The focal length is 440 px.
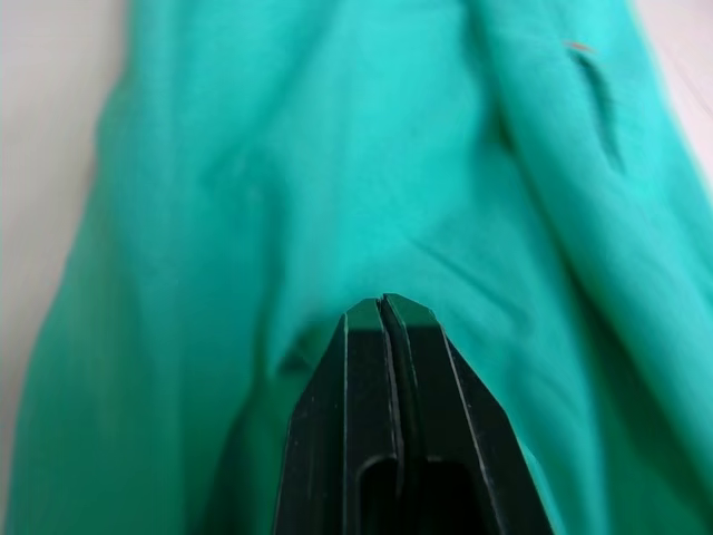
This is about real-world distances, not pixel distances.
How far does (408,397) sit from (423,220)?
0.06 meters

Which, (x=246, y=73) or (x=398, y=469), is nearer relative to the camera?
(x=398, y=469)

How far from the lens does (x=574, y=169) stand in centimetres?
11.6

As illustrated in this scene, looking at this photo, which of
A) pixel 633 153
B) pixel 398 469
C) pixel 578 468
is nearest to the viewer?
pixel 398 469

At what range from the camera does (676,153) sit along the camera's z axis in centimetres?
13.6

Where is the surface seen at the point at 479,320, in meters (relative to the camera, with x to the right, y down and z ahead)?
(0.029, 0.013, 0.102)

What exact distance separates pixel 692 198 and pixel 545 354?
0.07m

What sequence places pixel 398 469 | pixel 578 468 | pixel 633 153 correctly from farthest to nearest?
pixel 633 153
pixel 578 468
pixel 398 469

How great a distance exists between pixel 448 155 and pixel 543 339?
54 millimetres

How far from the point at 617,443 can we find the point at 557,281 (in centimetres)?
3.9

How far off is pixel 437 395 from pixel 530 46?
0.394 ft

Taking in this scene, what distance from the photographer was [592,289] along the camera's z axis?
107 millimetres

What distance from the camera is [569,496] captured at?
0.09 meters

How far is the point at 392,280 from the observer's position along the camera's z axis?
0.10 m

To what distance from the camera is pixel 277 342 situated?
8.5 centimetres

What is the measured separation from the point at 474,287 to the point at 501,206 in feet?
0.09

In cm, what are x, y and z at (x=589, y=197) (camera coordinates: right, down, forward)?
(6.1, -1.8, 11.3)

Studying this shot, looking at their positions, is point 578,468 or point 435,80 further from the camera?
point 435,80

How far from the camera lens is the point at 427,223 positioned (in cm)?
11.2

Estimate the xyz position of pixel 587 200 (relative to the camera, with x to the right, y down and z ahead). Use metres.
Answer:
(0.060, -0.017, 0.113)

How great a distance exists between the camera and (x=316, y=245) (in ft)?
0.31

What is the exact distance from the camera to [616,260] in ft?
0.35
